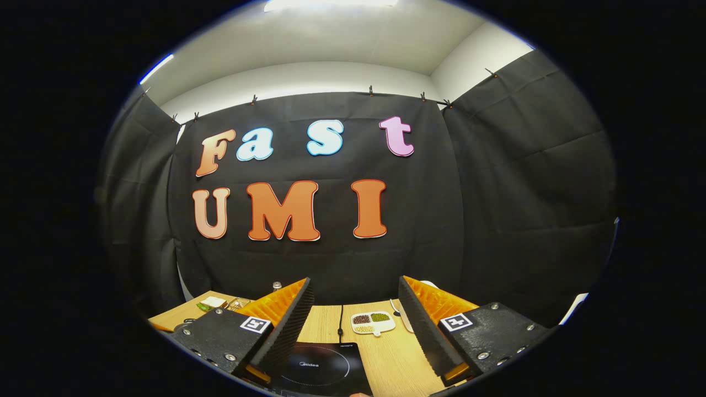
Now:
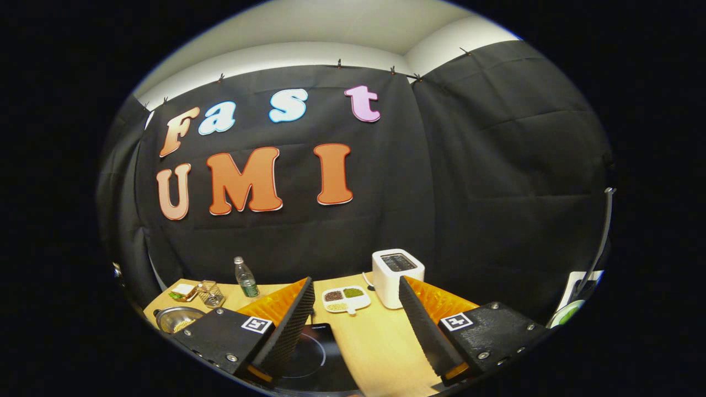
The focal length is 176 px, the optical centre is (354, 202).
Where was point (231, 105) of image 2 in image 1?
[268, 132]
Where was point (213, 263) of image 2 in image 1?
[248, 284]
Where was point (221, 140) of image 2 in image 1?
[260, 168]
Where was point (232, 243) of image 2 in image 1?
[269, 267]
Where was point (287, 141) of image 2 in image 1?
[325, 176]
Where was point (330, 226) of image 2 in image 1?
[364, 257]
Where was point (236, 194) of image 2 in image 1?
[276, 223]
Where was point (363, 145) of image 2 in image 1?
[398, 181]
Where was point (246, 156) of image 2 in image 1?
[286, 188]
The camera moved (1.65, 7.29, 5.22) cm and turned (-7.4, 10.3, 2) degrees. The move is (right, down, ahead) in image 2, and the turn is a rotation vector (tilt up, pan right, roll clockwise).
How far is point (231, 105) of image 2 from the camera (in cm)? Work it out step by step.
Match in image 1: (268, 132)
Lens distortion: too large to triangulate
Estimated depth ≈ 61.0 cm
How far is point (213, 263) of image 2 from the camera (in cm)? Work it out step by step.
Match in image 1: (248, 284)
Lens distortion: too large to triangulate
Estimated depth ≈ 61.6 cm
